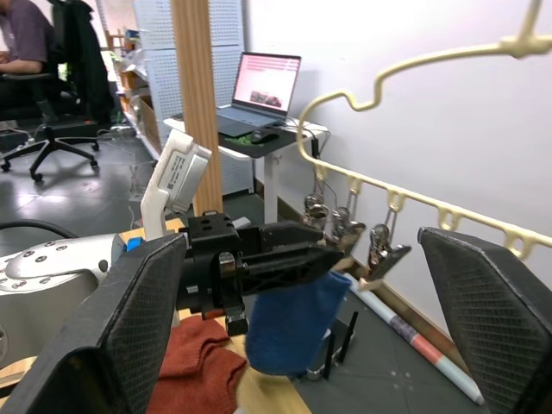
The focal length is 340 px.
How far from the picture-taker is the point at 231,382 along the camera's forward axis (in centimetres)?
35.0

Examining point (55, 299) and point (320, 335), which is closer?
point (55, 299)

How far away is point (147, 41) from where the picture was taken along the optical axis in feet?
4.361

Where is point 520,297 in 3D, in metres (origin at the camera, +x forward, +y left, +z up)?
(0.066, -0.048, -0.018)

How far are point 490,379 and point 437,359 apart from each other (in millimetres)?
1188

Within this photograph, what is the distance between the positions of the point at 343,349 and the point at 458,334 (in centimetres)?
109.9

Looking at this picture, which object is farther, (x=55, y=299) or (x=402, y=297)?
(x=402, y=297)

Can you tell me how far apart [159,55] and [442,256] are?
1.521 meters

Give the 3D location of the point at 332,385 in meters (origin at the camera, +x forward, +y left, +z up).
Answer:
(1.027, -0.174, -0.558)

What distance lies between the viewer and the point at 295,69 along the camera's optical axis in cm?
115.2

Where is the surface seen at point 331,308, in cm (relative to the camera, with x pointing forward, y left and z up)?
(27.1, -4.5, -8.3)

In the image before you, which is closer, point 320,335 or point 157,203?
point 157,203

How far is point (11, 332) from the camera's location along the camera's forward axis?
0.559ft

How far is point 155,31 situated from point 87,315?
4.971ft

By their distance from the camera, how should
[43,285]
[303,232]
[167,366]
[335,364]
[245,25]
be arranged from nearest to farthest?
[43,285], [303,232], [167,366], [335,364], [245,25]

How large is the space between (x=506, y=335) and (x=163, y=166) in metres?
0.166

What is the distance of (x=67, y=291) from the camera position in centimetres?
17.5

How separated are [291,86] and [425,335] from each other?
3.177 feet

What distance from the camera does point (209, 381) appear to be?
349 mm

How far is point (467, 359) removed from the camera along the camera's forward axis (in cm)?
8.2

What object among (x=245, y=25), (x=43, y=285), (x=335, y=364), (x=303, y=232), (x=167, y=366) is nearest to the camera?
(x=43, y=285)

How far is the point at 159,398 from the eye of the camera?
33.5cm

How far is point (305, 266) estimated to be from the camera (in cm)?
20.9
